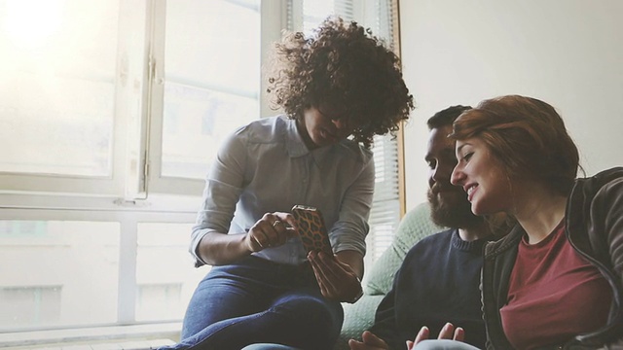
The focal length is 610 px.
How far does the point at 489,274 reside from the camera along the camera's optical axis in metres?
1.25

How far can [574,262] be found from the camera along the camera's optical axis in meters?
1.06

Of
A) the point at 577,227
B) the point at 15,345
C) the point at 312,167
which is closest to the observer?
the point at 577,227

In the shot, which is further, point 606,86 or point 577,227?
point 606,86

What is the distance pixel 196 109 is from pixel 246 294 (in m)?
1.27

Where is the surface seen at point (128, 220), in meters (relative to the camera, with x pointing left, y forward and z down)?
(0.74, 2.46, 0.18)

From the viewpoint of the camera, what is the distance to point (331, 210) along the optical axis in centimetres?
170

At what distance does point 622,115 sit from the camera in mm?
1738

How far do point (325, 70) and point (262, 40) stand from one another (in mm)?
1247

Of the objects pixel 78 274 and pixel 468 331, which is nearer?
pixel 468 331

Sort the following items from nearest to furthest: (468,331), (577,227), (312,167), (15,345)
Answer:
1. (577,227)
2. (468,331)
3. (312,167)
4. (15,345)

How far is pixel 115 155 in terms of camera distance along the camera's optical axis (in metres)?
2.38

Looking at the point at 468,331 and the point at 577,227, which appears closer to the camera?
the point at 577,227

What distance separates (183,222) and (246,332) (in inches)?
55.6

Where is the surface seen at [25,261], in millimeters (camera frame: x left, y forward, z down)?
(1045, 2242, 315)

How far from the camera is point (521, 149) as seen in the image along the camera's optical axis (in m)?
1.15

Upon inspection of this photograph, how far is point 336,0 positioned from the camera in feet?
9.34

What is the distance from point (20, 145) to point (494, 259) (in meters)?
1.72

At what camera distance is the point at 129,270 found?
2447mm

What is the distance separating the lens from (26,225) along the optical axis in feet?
7.37

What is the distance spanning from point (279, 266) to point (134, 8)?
1.40 meters

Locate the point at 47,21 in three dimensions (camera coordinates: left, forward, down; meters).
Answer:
(0.98, 2.28, -0.57)

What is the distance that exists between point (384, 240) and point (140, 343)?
111 centimetres
